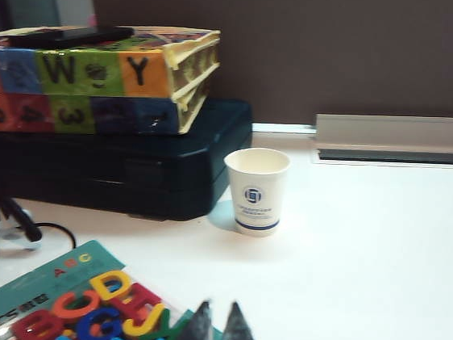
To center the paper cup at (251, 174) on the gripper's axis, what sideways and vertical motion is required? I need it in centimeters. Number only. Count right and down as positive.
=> 0.2, 10.9
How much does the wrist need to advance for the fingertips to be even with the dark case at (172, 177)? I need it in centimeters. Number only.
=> 29.9
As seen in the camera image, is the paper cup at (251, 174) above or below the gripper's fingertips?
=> above
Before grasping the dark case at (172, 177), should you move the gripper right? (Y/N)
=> N
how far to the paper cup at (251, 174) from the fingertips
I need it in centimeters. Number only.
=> 28.5
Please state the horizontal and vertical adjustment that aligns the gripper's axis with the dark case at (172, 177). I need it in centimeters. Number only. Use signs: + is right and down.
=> -9.0, 13.3
